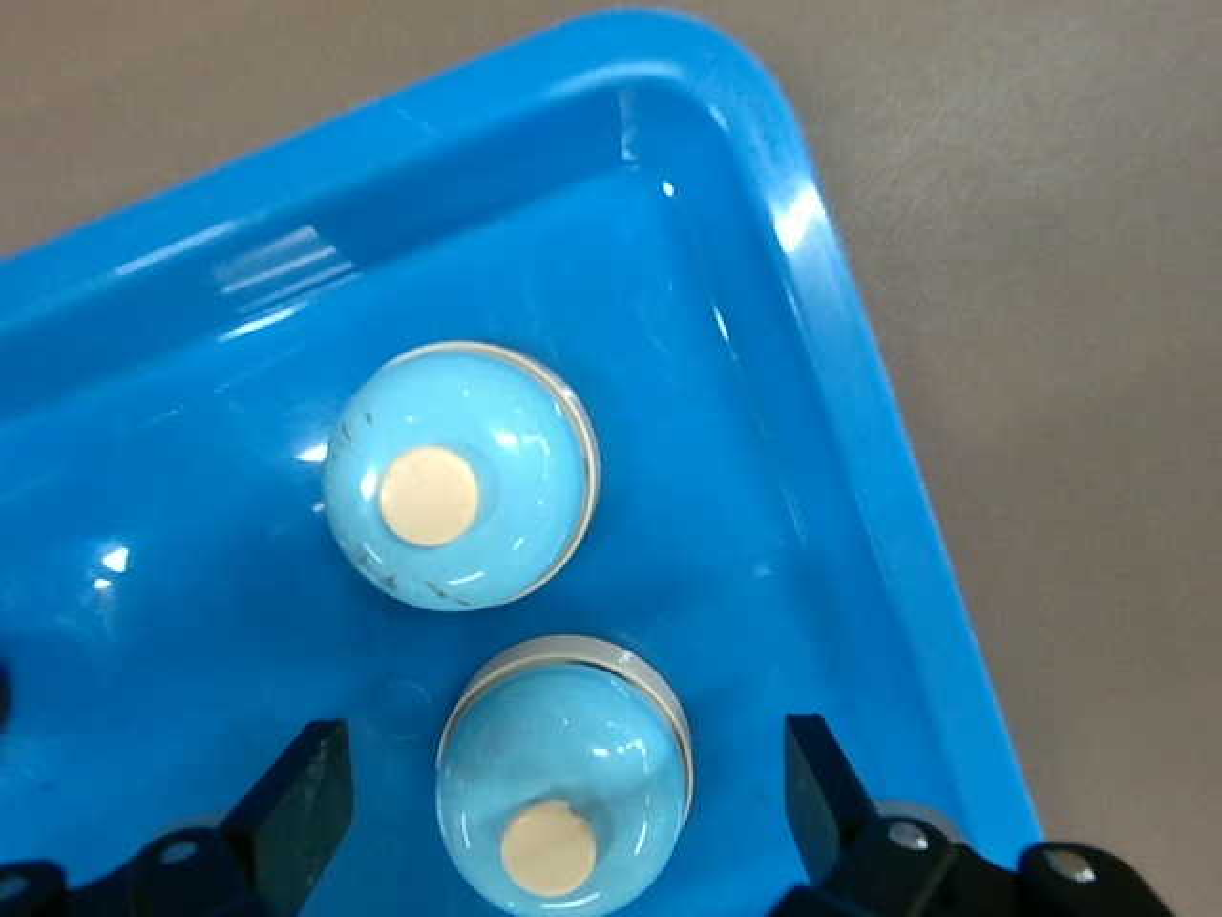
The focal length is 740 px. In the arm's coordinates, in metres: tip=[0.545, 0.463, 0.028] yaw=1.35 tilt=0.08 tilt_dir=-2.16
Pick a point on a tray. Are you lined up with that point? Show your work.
Tray: pixel (592, 199)
Spot straight below the gripper: (567, 730)
Offset right in the picture ≈ 0.005 m
Offset up in the picture ≈ 0.121 m
Picture right, in the arm's axes = (cos(yaw), sin(yaw)) = (cos(1.35), sin(1.35)) = (0.219, 0.976)
Picture up, in the arm's axes = (-sin(yaw), cos(yaw)) = (-0.976, 0.219)
Move = offset right × picture right + offset up × picture up = 0.005 × (0.219, 0.976) + 0.121 × (-0.976, 0.219) = (-0.117, 0.031) m
New position = tip + move = (0.545, 0.463) + (-0.117, 0.031) = (0.428, 0.494) m
Length of the move = √((-0.117)² + 0.031²) = 0.121 m
Lined up (within 0.02 m)? 0.121 ≥ 0.02, so no
